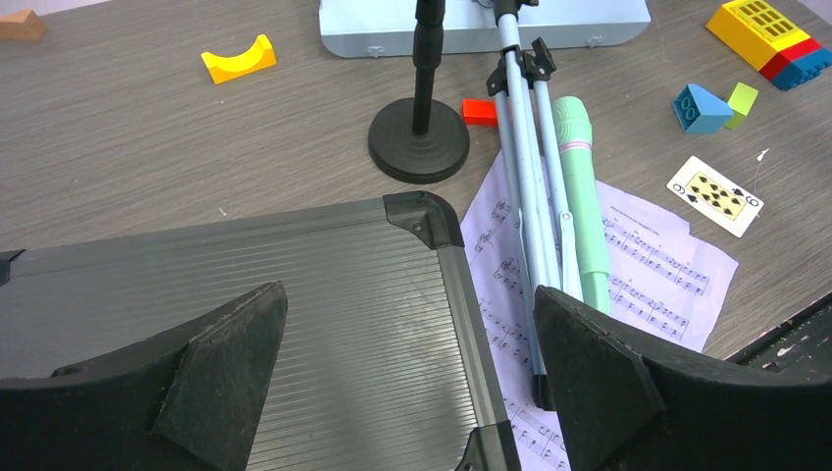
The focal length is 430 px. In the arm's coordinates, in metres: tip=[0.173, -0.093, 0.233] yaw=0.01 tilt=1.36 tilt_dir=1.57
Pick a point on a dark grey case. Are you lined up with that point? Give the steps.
Dark grey case: at (324, 285)
Going straight down, the gripper lands at: (399, 360)
Offset right in the image ~ -0.049 m
Offset up in the image ~ 0.045 m
Image right, in the arm's axes = (cos(yaw), sin(yaw)) = (cos(0.01), sin(0.01)) = (1.000, 0.010)
Image up, in the arm's axes = (-sin(yaw), cos(yaw)) = (-0.010, 1.000)
Move = offset right * image right + offset up * image up = -0.049 * (1.000, 0.010) + 0.045 * (-0.010, 1.000) = (-0.049, 0.045) m
New position = tip + move = (0.173, -0.093) + (-0.049, 0.045) = (0.124, -0.048) m
Length of the move = sqrt((-0.049)**2 + 0.045**2) = 0.067 m
Lined up (within 0.02 m)? 0.067 >= 0.02, so no
